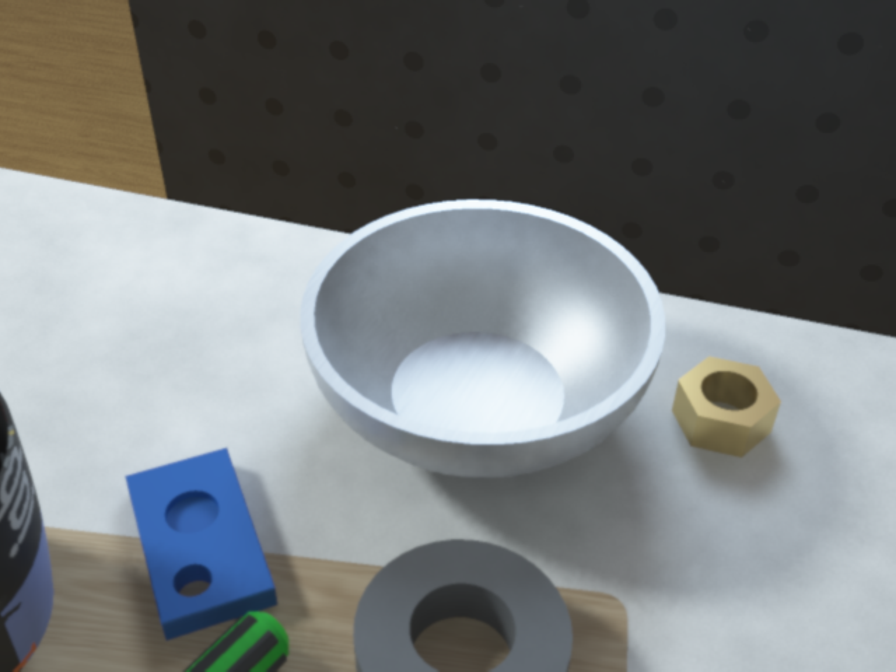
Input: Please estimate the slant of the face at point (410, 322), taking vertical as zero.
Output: 52°
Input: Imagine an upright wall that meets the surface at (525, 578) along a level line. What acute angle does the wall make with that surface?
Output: 90°
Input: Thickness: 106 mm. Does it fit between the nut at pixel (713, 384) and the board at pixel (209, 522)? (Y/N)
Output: Y
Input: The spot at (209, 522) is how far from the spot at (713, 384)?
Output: 193 mm
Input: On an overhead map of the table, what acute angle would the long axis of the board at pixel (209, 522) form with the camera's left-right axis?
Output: 68°
